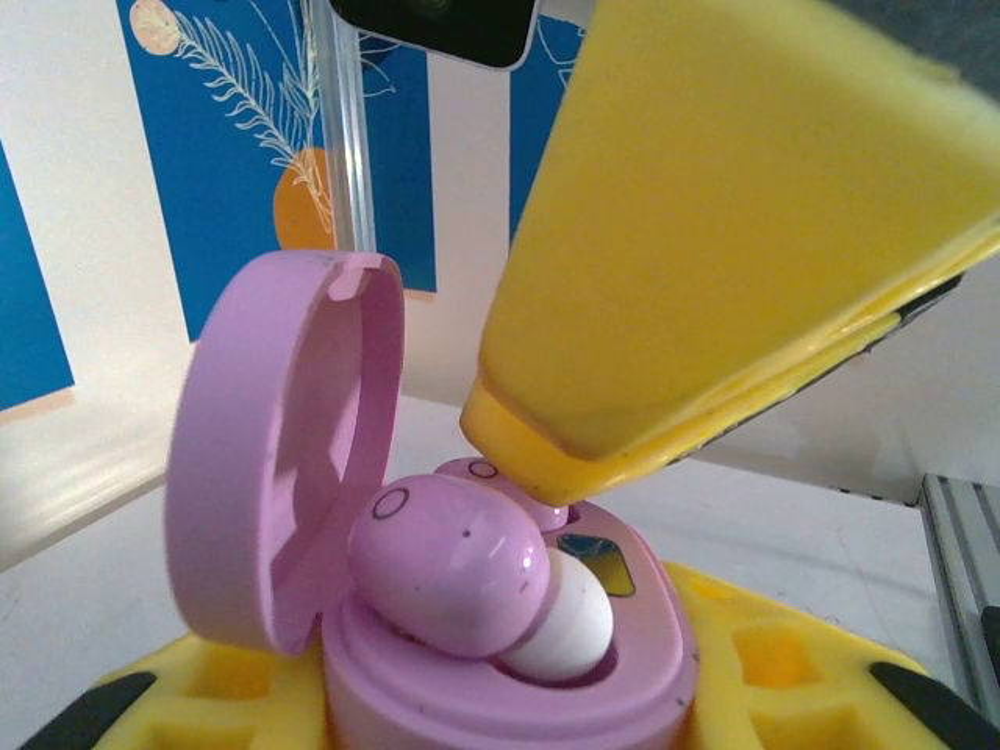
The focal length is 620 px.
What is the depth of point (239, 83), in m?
0.675
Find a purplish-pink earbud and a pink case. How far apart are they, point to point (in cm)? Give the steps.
Purplish-pink earbud: at (449, 558), depth ≈ 6.5 cm
Pink case: at (241, 542), depth ≈ 6.2 cm
Difference across the image ≈ 2.1 cm
Depth difference = 6.5 - 6.2 = 0.3 cm
Straight-line distance = √(difference across the image² + depth difference²) = √(2.1² + 0.3²) = 2.1 cm
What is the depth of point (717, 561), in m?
0.525
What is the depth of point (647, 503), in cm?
60.5
